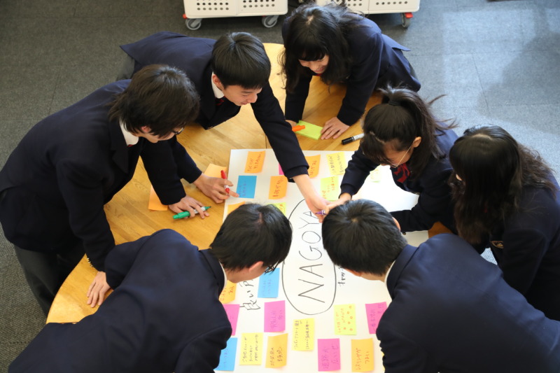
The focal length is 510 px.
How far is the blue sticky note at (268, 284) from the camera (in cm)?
160.6
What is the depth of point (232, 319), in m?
1.546
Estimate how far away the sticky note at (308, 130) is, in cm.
205.5
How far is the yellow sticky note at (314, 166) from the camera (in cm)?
193.7
